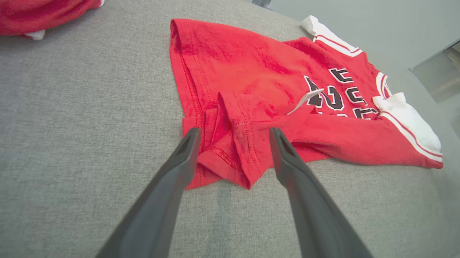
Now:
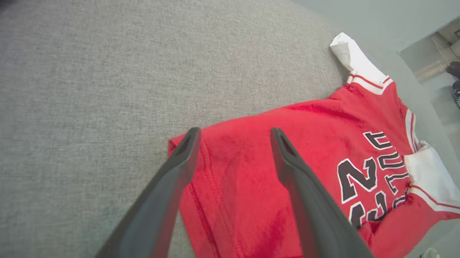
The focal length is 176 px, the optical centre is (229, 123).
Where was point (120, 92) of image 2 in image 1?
[162, 87]
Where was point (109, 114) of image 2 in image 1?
[153, 103]
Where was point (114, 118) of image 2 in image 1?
[157, 106]
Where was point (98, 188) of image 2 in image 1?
[143, 157]
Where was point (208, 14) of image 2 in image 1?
hidden
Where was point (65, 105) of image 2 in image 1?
[122, 94]
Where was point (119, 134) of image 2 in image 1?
[160, 118]
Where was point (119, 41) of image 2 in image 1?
[161, 51]
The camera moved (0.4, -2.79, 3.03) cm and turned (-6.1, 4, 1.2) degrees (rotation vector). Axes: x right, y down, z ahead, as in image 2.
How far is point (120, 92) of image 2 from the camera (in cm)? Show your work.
Match in image 1: (162, 87)
Lens distortion: small
With the camera's turn undone = (162, 87) rotated by (6.1, -4, -1.2) degrees = (144, 67)
Parallax in y = 67 - 92 = -25 px
Pixels from centre = 67 - 123 = -56 px
Depth = (focal length * move down - pixels from centre * move ahead) / parallax = (176 * (-2.79) - (-56) * 3.03) / (-25) = (-491.04 - (-169.68)) / (-25) = -321.36 / (-25) = 12.9 cm
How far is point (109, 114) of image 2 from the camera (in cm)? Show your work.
Match in image 1: (153, 103)
Lens distortion: small
With the camera's turn undone = (153, 103) rotated by (6.1, -4, -1.2) degrees = (136, 85)
Parallax in y = 85 - 114 = -29 px
Pixels from centre = 85 - 123 = -38 px
Depth = (focal length * move down - pixels from centre * move ahead) / parallax = (176 * (-2.79) - (-38) * 3.03) / (-29) = (-491.04 - (-115.14)) / (-29) = -375.9 / (-29) = 13.0 cm
